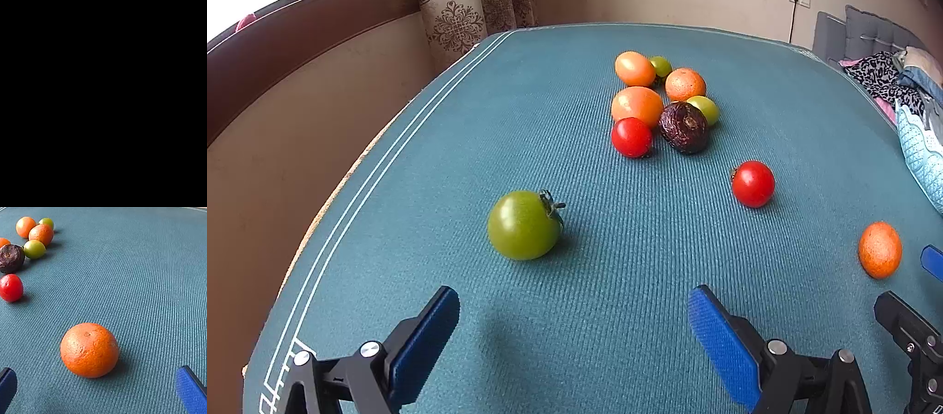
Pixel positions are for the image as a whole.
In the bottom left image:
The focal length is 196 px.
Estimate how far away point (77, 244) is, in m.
0.29
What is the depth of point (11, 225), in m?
0.37
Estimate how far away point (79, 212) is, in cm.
41.3
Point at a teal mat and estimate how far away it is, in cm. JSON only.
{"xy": [161, 268], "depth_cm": 23.7}
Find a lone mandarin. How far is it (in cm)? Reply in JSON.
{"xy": [89, 349], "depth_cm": 12.0}
